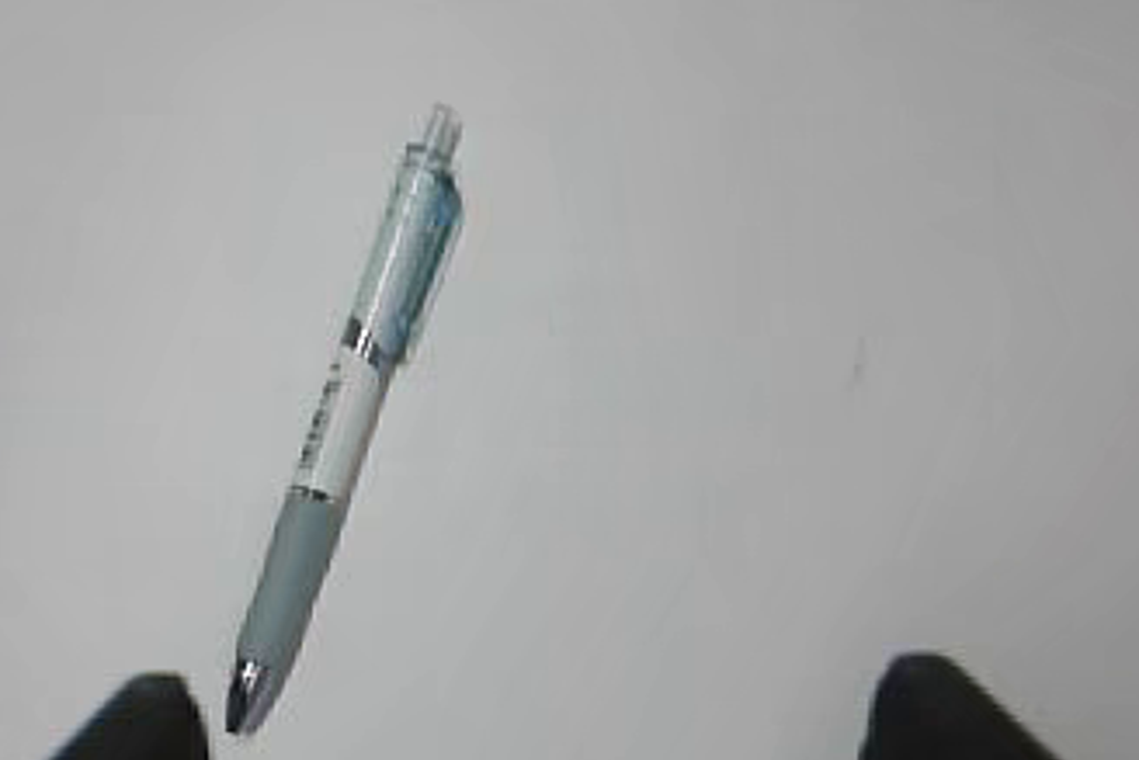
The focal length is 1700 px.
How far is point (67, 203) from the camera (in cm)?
38.9
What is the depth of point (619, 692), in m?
0.37
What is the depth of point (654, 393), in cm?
38.1
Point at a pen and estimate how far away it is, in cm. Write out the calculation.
Position in the image: (421, 223)
Edges: (244, 729), (457, 115)
Size in the image = √((457 − 244)² + (729 − 115)²) = 650 px
Actual size ≈ 14.5 cm
Distance from the camera = focal length × actual size ÷ size in the image = 1700 × 14.5 ÷ 650 = 37.9 cm
